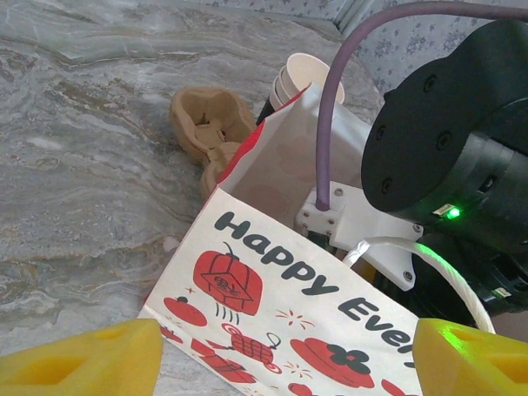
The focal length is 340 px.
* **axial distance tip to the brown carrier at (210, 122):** 41 centimeters.
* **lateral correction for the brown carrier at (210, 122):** 11 centimeters to the left.
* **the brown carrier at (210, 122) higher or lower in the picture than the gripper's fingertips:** Higher.
